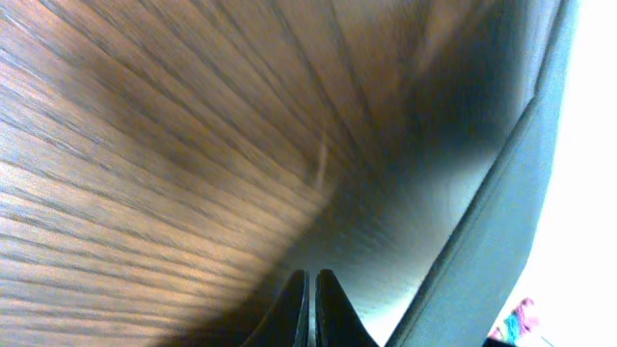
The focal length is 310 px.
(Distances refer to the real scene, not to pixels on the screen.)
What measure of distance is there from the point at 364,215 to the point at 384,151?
1.56 inches

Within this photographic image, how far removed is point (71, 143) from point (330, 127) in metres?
0.077

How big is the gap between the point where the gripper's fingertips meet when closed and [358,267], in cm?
10.9

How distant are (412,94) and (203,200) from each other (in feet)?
0.306

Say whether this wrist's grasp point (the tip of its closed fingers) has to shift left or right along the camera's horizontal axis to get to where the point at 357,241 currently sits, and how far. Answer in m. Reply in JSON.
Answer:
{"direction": "right", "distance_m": 0.028}

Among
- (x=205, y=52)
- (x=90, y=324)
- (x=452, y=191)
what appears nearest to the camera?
(x=205, y=52)

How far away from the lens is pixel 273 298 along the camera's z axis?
0.164m

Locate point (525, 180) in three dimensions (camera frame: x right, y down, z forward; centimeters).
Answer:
(11.5, 0.4, 16.5)

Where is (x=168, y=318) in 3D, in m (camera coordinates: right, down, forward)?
(-0.057, 0.058, 0.124)

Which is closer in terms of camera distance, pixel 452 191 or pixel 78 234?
pixel 78 234

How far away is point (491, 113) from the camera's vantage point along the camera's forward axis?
7.32 inches

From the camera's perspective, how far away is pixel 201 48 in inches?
2.99

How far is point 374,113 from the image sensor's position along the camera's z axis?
4.91 inches

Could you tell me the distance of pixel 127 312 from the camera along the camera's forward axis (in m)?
0.111

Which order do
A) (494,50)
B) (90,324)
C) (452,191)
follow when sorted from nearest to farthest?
(90,324)
(494,50)
(452,191)

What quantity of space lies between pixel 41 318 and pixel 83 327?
1.4 centimetres

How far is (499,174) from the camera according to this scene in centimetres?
14.4

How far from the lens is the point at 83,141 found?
73 millimetres

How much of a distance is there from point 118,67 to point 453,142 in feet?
0.545

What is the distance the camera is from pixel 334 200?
143 mm

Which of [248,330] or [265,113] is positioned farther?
[248,330]

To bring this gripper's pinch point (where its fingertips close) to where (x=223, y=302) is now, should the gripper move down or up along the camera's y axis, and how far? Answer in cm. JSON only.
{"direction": "down", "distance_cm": 2.4}

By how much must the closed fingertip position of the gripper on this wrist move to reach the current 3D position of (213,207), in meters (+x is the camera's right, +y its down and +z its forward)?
(-0.032, -0.022, 0.011)

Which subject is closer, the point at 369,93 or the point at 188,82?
the point at 188,82

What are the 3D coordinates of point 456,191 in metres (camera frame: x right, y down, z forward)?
(0.104, 0.012, 0.221)

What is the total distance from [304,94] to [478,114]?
12.4 centimetres

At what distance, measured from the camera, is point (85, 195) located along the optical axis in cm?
8.0
